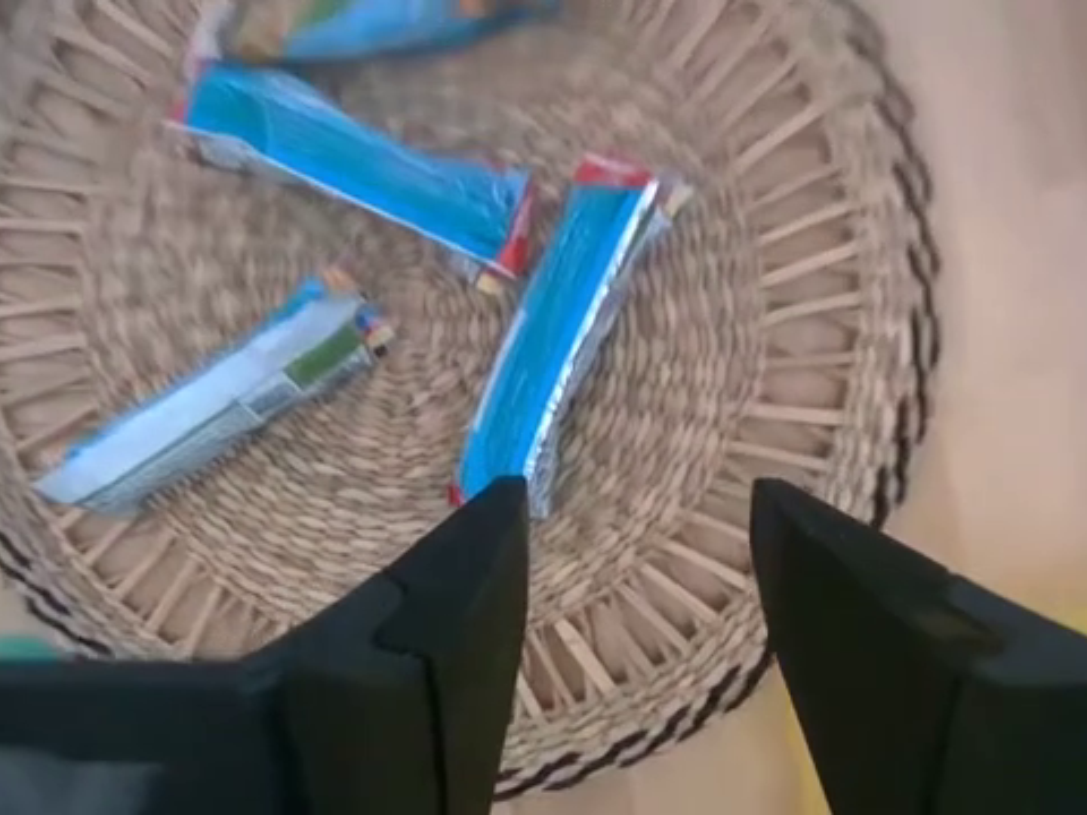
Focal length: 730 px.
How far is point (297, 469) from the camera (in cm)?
27.2
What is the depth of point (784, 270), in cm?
26.2
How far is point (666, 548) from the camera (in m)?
0.271
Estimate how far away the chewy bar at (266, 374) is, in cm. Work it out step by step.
Actual span ≈ 12.4 cm
Endpoints: (81, 506), (367, 303)
Span in the image = √((367 - 81)² + (506 - 303)²) = 351 px
Depth = focal length · actual span / span in the image = 730 · 12.4 / 351 = 25.8 cm
